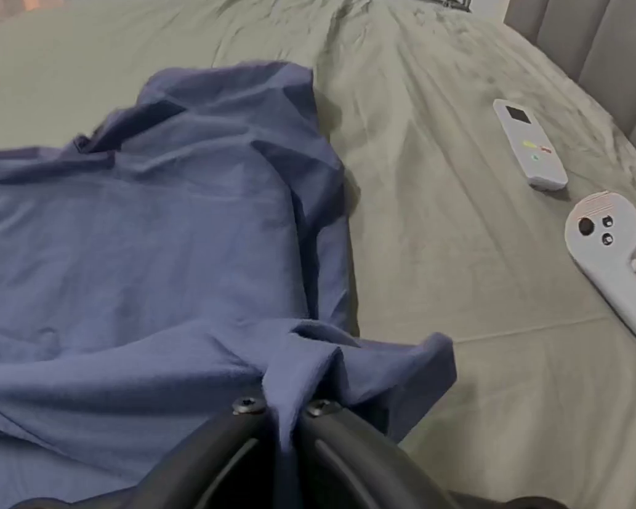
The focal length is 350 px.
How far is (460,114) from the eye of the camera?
0.335 metres

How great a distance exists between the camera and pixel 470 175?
10.92 inches

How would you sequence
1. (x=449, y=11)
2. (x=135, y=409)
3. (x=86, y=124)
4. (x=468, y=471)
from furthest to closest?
(x=449, y=11)
(x=86, y=124)
(x=468, y=471)
(x=135, y=409)

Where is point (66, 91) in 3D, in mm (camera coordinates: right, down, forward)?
(-275, -178, 289)

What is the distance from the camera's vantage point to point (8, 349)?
141 millimetres

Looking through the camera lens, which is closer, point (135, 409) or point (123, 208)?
point (135, 409)

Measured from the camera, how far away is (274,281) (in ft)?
0.583

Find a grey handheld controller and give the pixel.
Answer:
[611, 260]

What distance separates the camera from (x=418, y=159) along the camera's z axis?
0.914 ft

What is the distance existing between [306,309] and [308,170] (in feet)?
0.297

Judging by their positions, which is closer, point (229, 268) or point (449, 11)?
point (229, 268)

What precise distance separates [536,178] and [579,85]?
406 mm

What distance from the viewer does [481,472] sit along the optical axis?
14.9cm

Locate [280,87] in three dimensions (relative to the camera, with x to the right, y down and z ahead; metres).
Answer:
(-0.029, -0.135, 0.260)

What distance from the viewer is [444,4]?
102.89 inches

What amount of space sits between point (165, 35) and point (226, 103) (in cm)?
26.6

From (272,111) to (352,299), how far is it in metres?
0.151

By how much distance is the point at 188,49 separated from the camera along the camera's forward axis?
1.175ft
